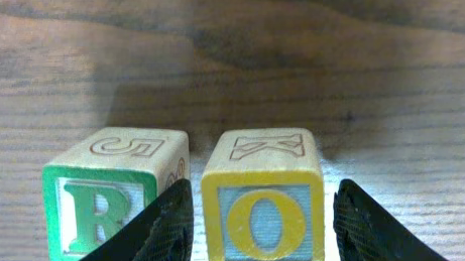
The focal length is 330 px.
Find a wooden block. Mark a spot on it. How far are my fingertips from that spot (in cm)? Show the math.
Where the fingertips would meet: pixel (257, 198), depth ≈ 9.5 cm
Wooden block: pixel (263, 176), depth ≈ 7.8 cm
Ahead = object depth − fingertip depth = 7.8 − 9.5 = -1.7 cm
Right of the fingertips ≈ 0.2 cm
Down from the fingertips ≈ -1.1 cm
Total distance = √(ahead² + right² + down²) = √((-1.7)² + 0.2² + (-1.1)²) = 2.0 cm
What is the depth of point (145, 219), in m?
0.069
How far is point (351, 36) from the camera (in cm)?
10.1
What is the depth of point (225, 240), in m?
0.081
